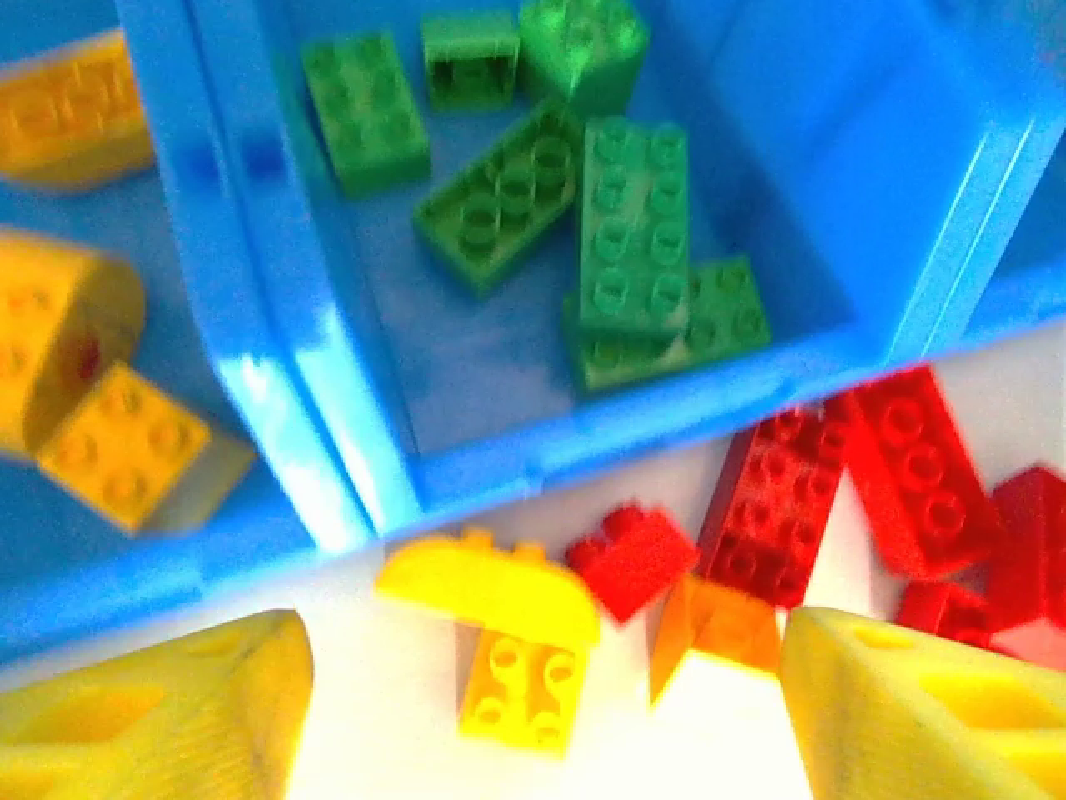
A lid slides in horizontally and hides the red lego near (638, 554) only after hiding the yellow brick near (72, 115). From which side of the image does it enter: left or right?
left
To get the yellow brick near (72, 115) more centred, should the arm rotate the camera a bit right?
no
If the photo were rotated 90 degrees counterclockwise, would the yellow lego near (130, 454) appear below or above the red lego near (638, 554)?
below
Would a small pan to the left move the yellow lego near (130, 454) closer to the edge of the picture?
no
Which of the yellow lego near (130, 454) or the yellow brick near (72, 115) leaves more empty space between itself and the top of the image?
the yellow lego
